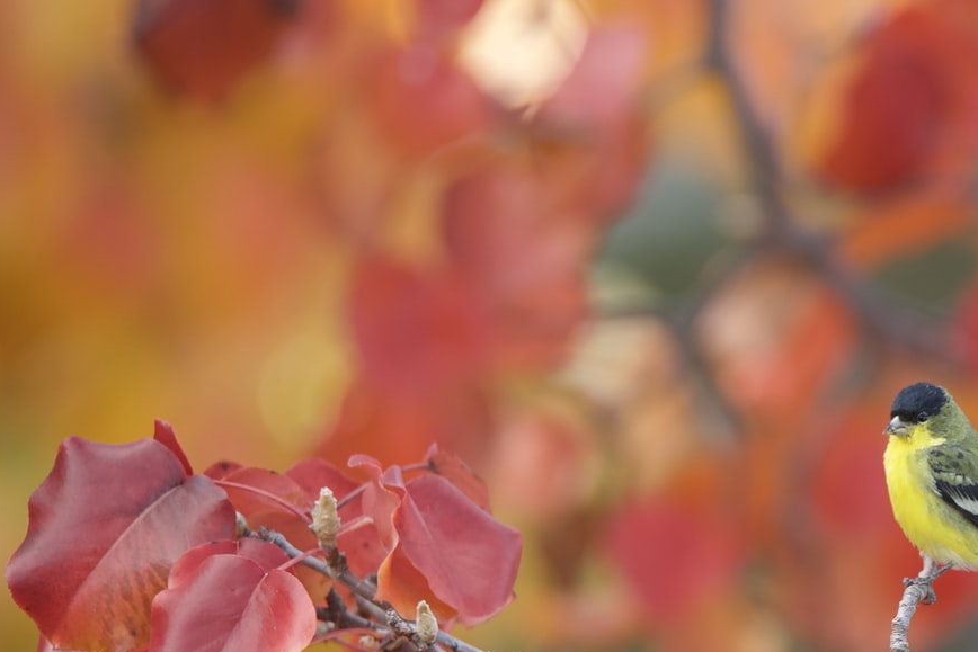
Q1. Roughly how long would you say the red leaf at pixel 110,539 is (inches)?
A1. I'd say 2.4 inches.

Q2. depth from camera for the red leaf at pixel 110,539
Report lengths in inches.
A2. 21.0 inches from the camera.

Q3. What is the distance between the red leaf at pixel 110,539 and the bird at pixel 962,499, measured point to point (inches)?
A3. About 13.6 inches, straight-line.

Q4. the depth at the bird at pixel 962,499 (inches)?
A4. The depth is 29.0 inches.

